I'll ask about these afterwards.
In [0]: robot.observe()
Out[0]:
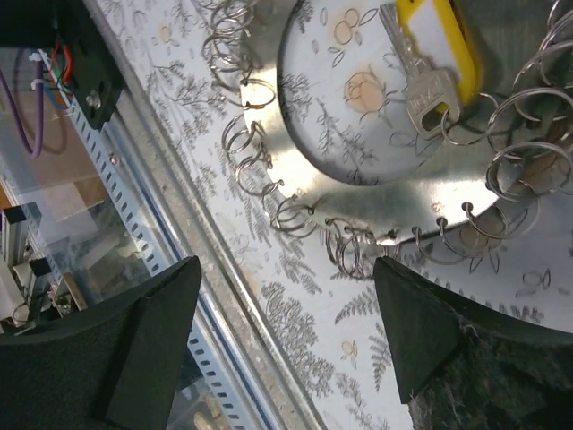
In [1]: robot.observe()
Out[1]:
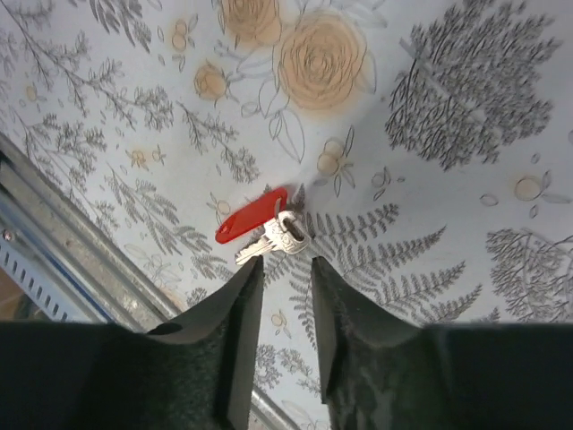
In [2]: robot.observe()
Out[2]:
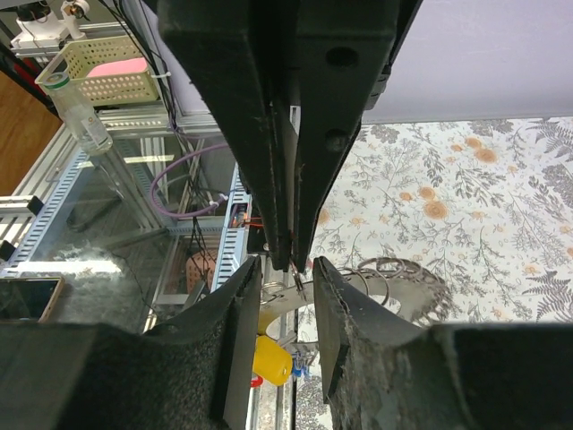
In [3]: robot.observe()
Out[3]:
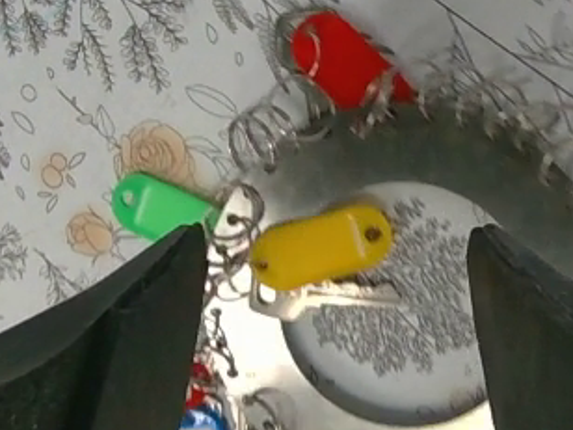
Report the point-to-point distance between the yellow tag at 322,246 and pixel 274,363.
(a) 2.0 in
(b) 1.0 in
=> (a) 2.0 in
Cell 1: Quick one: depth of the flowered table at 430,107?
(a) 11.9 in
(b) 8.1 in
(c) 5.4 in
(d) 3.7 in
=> (c) 5.4 in
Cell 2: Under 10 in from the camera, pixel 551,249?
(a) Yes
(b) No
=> (b) No
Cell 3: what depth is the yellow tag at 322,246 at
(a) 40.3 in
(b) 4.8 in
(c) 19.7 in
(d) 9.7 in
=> (d) 9.7 in
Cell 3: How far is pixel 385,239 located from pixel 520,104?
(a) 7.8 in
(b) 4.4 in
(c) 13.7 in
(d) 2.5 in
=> (d) 2.5 in
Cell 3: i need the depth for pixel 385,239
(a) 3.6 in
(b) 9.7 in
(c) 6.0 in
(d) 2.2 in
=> (b) 9.7 in
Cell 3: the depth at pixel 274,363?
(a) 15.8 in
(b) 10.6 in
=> (b) 10.6 in
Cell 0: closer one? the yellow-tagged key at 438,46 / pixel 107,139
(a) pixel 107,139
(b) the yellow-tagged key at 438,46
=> (b) the yellow-tagged key at 438,46
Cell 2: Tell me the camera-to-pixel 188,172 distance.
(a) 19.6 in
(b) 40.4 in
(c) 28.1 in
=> (c) 28.1 in
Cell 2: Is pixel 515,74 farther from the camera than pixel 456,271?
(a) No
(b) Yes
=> (b) Yes
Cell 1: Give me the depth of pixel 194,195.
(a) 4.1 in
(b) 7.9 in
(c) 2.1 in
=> (b) 7.9 in
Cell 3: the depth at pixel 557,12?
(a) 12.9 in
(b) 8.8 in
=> (b) 8.8 in
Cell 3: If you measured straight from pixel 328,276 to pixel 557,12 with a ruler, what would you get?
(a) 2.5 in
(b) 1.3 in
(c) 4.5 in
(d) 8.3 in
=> (c) 4.5 in
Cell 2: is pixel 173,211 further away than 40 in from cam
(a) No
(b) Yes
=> (a) No
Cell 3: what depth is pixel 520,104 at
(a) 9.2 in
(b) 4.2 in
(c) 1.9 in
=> (a) 9.2 in
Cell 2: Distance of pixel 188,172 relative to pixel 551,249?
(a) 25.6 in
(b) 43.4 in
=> (a) 25.6 in
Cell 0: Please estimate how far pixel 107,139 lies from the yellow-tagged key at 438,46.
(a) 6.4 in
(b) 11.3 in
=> (b) 11.3 in
